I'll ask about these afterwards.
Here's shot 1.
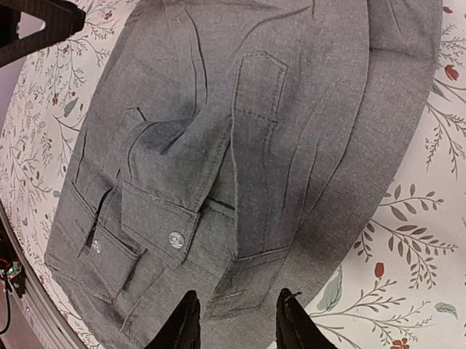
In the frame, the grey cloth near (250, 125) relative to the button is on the right.
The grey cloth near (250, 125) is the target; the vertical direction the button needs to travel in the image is up.
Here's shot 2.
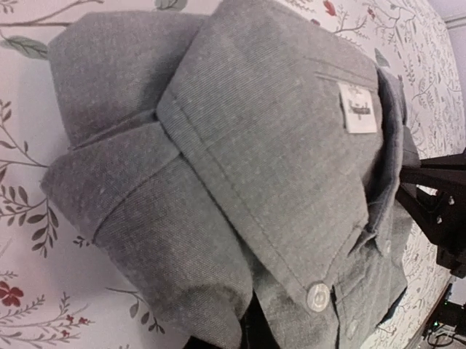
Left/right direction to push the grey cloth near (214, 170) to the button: right.
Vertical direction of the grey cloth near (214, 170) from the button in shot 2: up
